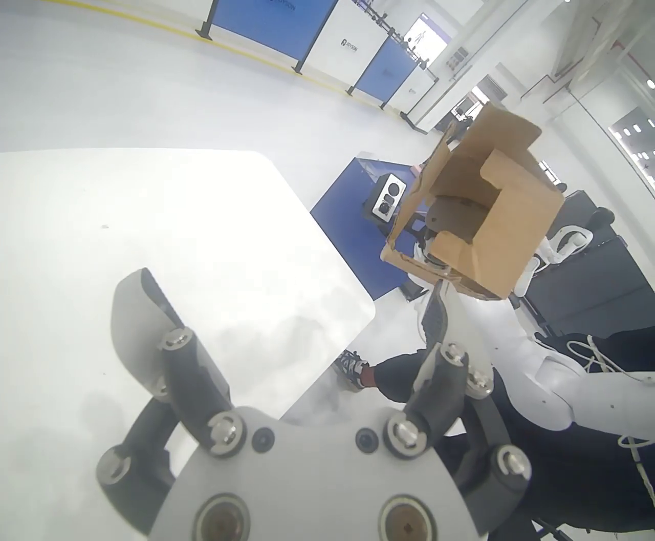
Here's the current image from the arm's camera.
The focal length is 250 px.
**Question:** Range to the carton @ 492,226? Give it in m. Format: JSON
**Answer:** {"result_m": 0.152}

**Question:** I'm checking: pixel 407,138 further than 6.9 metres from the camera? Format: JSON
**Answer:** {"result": false}

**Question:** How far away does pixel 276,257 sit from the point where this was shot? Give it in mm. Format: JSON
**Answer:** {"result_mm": 567}

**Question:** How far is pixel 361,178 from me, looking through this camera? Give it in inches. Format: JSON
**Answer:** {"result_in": 29.6}

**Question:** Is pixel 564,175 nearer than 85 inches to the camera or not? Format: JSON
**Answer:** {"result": false}

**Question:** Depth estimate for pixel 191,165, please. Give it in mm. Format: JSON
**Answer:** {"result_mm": 559}

